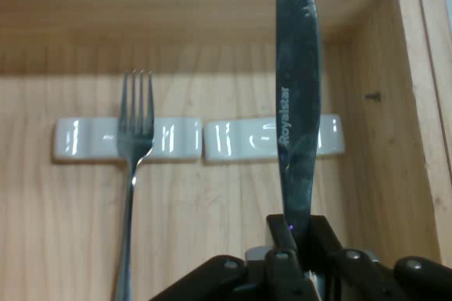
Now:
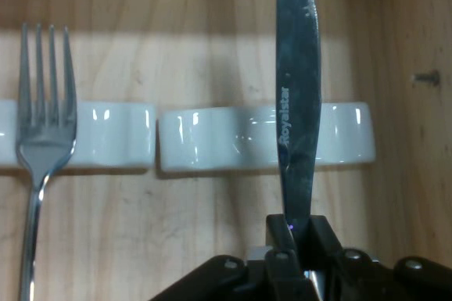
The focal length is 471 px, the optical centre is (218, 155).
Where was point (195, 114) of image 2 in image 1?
[226, 124]
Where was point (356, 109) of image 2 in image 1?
[333, 119]
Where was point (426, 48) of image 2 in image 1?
[373, 78]
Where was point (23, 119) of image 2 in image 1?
[122, 128]
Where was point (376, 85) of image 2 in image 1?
[347, 103]
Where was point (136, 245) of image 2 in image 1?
[191, 208]
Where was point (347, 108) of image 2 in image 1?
[327, 117]
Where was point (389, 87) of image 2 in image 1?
[355, 105]
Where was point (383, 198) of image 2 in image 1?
[352, 178]
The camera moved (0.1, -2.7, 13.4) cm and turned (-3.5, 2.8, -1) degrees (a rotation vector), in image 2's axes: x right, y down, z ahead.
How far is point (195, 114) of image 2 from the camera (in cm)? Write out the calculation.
Match in image 1: (226, 124)
Lens distortion: small
Corrected for the turn = (226, 124) rotated by (3.5, -2.8, 1) degrees = (204, 95)
Shift in y = 95 - 114 = -19 px
Pixels from centre = 95 - 155 = -60 px
Depth = (focal length · move down - pixels from centre · move ahead) / shift = (471 · (-2.7) - (-60) · 13.4) / (-19) = (-1271.7 - (-804)) / (-19) = -467.7 / (-19) = 24.6 cm
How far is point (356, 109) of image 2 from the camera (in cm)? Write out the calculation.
Match in image 1: (333, 119)
Lens distortion: small
Corrected for the turn = (333, 119) rotated by (3.5, -2.8, 1) degrees = (310, 92)
Shift in x = 310 - 356 = -46 px
Pixels from centre = 310 - 218 = 92 px
Depth = (focal length · move right - pixels from centre · move ahead) / shift = (471 · 0.1 - 92 · 13.4) / (-46) = (47.1 - 1232.8) / (-46) = -1185.7 / (-46) = 25.8 cm
